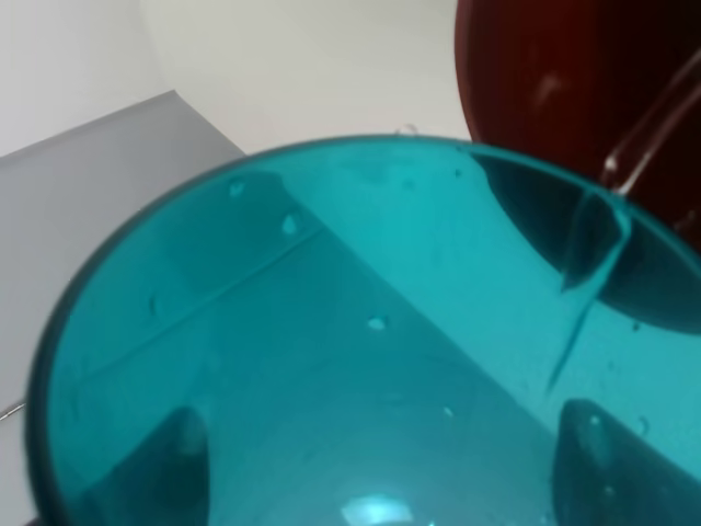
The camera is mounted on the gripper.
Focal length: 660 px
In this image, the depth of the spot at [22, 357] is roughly 549 mm.
